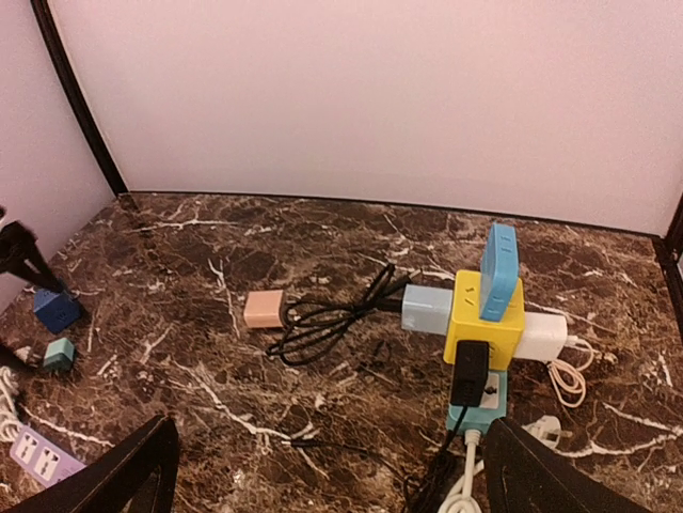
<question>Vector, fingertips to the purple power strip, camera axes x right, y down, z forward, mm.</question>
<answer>(-324, 172, 181)</answer>
